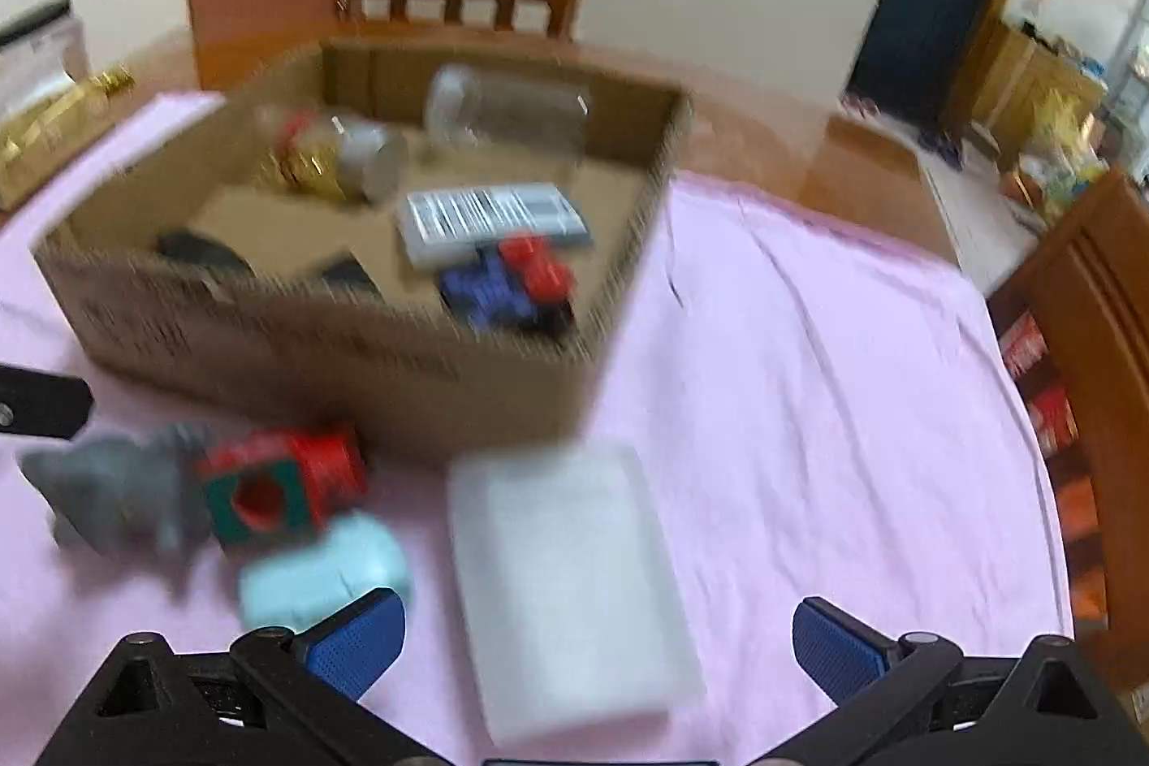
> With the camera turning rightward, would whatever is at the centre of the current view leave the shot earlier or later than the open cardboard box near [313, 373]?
Later.
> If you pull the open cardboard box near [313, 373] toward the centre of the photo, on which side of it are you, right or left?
Right.
